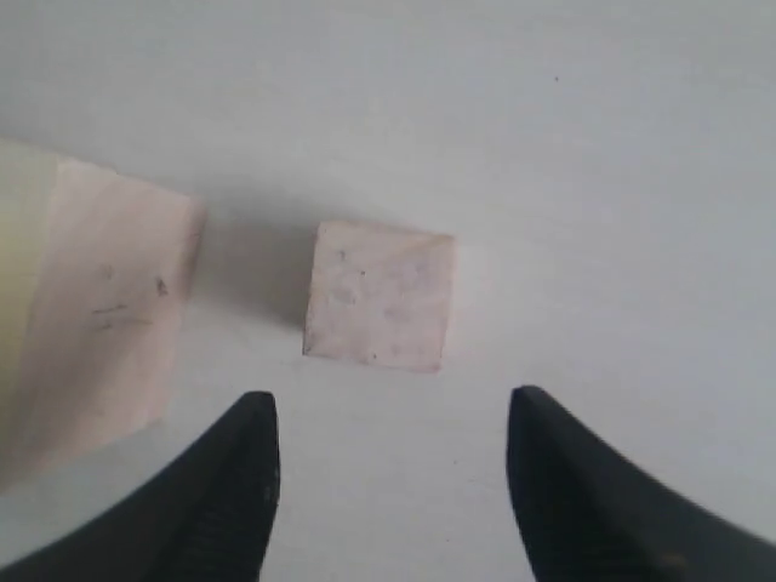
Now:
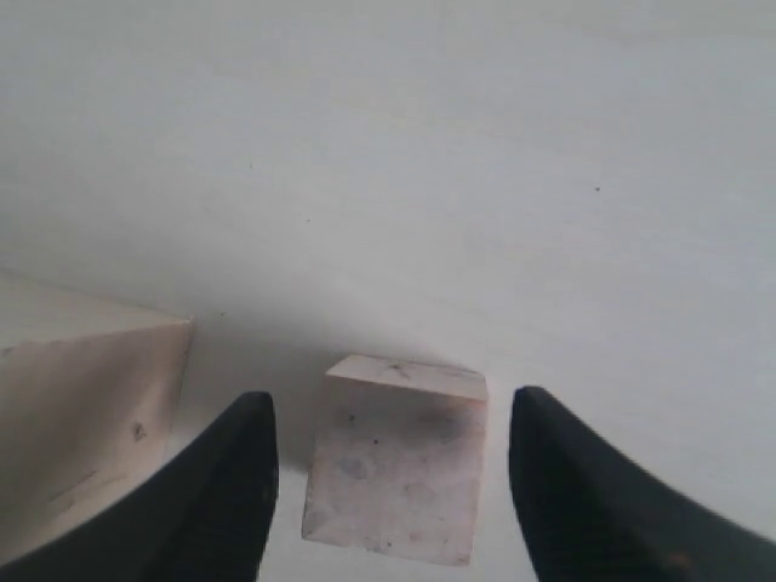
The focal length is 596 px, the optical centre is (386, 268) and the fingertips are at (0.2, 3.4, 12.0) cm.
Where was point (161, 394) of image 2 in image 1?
[179, 263]
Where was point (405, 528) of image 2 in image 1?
[388, 343]
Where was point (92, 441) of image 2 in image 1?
[125, 277]
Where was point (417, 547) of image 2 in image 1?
[398, 358]
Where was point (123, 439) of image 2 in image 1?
[148, 287]
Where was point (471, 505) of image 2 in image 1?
[441, 321]
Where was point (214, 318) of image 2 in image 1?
[222, 205]
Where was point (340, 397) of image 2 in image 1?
[331, 238]
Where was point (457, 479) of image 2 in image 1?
[430, 301]
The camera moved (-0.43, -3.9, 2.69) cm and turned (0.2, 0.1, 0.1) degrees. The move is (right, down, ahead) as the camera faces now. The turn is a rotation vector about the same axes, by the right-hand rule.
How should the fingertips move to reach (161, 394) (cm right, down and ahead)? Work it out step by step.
Match in image 1: (179, 263)
Lens distortion: small
Corrected for the turn = (179, 263) rotated by (-0.2, -0.1, -0.1) degrees = (178, 265)
Shift in y = 265 - 394 = -129 px
Pixels from centre = 265 - 268 = -3 px
Depth = (focal length · move down - pixels from centre · move ahead) / shift = (596 · (-3.9) - (-3) · 2.69) / (-129) = (-2324.4 - (-8.07)) / (-129) = -2316.33 / (-129) = 18.0 cm
Right of the camera = (x - centre x) · depth / focal length = (161 - 386) · 18.0 / 596 = -6.8 cm
Down from the camera = (y - centre y) · depth / focal length = (394 - 268) · 18.0 / 596 = 3.8 cm
From the fingertips = (right, down, depth) - fingertips = (-6.8, 3.8, 18.0) - (0.2, 3.4, 12.0) = (-7.0, 0.4, 6.0) cm
Would closing now pinch that exact spot? no
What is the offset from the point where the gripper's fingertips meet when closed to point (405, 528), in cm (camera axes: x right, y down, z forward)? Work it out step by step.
Match in image 1: (388, 343)
Lens distortion: small
Corrected for the turn = (388, 343) rotated by (-0.2, -0.1, -0.1) degrees = (387, 345)
Shift in y = 345 - 528 = -183 px
Pixels from centre = 345 - 268 = 77 px
Depth = (focal length · move down - pixels from centre · move ahead) / shift = (596 · (-3.9) - 77 · 2.69) / (-183) = (-2324.4 - 207.13) / (-183) = -2531.53 / (-183) = 13.8 cm
Right of the camera = (x - centre x) · depth / focal length = (405 - 386) · 13.8 / 596 = 0.4 cm
Down from the camera = (y - centre y) · depth / focal length = (528 - 268) · 13.8 / 596 = 6.0 cm
From the fingertips = (right, down, depth) - fingertips = (0.4, 6.0, 13.8) - (0.2, 3.4, 12.0) = (0.2, 2.6, 1.8) cm
Would closing now pinch that exact spot? no
